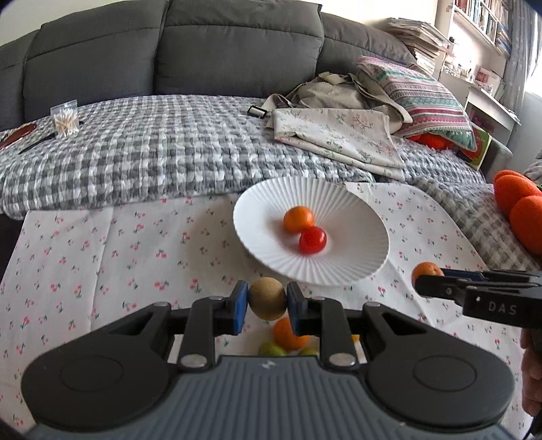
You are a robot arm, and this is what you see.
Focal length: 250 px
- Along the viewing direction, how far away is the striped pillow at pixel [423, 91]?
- That's 58.4 cm.
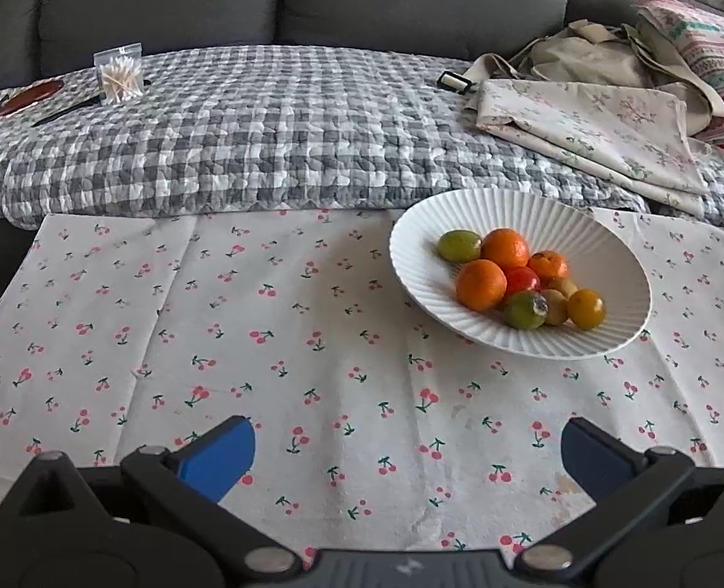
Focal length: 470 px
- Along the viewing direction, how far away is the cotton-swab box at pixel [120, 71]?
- That's 53.9 cm.
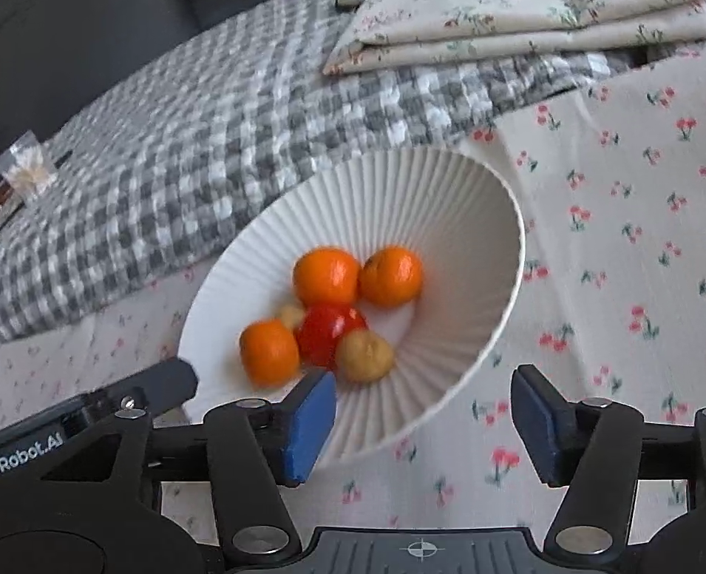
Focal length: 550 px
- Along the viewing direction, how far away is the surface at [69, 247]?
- That's 50.2 cm.
